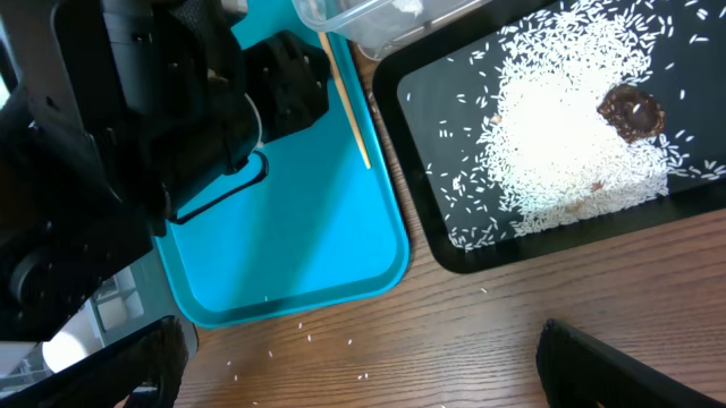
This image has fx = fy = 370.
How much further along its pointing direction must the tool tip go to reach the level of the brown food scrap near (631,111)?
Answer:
19 cm
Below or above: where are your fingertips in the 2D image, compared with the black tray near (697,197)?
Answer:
below
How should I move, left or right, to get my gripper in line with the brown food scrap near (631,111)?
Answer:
right
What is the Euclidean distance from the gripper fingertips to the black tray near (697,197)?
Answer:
29 cm
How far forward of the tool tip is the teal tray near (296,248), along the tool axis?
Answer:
26 cm
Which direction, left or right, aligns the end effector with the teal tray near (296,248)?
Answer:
left
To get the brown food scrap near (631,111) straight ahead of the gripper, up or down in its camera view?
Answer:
up
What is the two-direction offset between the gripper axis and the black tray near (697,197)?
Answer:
right 24 cm, down 3 cm
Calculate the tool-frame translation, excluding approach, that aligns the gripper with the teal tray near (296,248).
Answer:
left 7 cm, down 14 cm
